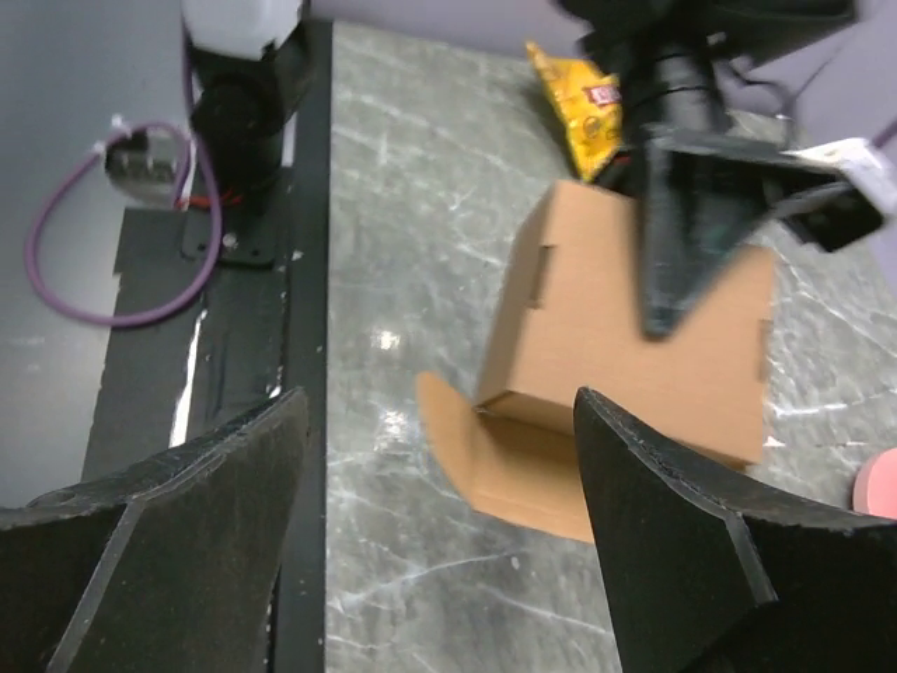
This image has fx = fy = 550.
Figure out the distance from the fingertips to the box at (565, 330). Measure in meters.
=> About 0.091 meters from the box at (565, 330).
